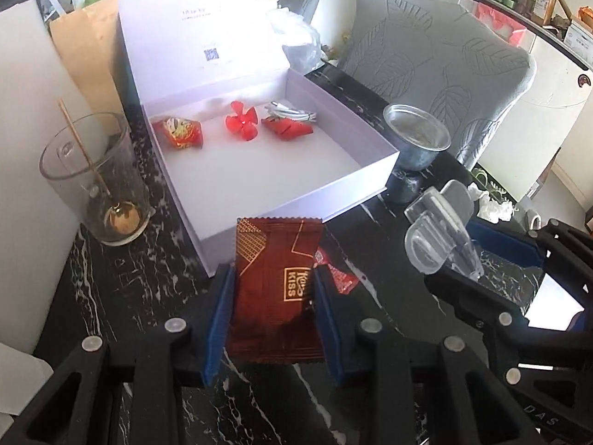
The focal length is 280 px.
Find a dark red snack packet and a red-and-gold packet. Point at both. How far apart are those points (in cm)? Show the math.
Dark red snack packet: at (277, 291), depth ~ 11.4 cm
Red-and-gold packet: at (180, 131), depth ~ 33.3 cm
Offset in the image plane ~ 16.7 cm
Depth offset = 33.3 - 11.4 = 21.9 cm
Straight-line distance = sqrt(offset in the image plane**2 + depth offset**2) = sqrt(16.7**2 + 21.9**2) = 27.5 cm
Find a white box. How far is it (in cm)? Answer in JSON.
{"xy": [358, 184], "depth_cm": 27.3}
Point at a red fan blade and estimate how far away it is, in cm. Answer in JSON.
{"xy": [242, 121], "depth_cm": 35.6}
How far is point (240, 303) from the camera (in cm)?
11.3
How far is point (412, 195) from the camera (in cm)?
31.9
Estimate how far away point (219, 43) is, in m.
0.361
